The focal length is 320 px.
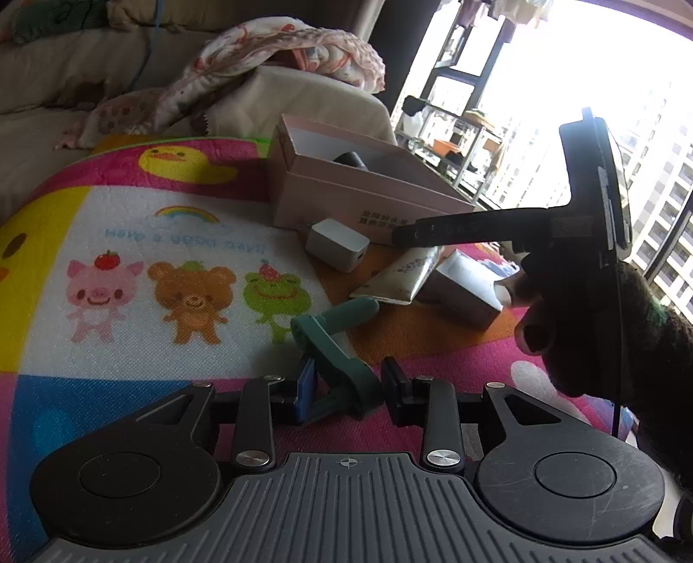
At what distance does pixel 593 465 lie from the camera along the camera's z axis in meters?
0.047

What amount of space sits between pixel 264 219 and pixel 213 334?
5.74 inches

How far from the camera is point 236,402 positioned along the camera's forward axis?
0.091 meters

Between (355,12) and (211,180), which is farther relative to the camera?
(355,12)

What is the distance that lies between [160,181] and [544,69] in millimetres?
2809

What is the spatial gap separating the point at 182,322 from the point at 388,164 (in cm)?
39.1

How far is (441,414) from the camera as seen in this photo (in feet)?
0.262

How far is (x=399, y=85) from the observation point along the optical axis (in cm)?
105.1

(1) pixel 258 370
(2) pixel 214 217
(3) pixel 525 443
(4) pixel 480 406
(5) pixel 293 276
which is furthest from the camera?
(2) pixel 214 217

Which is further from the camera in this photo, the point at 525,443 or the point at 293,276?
the point at 293,276

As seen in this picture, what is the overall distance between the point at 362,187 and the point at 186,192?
164mm

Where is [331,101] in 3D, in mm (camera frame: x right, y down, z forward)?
(-26, -313, 487)

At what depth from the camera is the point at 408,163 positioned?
1.446 ft

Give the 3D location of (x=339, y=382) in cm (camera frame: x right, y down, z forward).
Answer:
(-0.3, 4.1, 13.4)

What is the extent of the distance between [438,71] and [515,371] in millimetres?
3375

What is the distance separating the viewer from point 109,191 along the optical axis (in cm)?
22.2

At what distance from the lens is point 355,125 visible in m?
0.526

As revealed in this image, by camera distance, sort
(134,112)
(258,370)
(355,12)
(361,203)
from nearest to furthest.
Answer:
(258,370) → (361,203) → (134,112) → (355,12)

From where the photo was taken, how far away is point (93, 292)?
0.482 ft

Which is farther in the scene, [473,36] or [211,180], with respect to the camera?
[473,36]

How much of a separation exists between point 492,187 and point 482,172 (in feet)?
0.691

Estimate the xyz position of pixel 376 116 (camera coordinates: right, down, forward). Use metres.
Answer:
(0.053, -0.308, 0.528)

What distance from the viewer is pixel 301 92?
45.8 centimetres
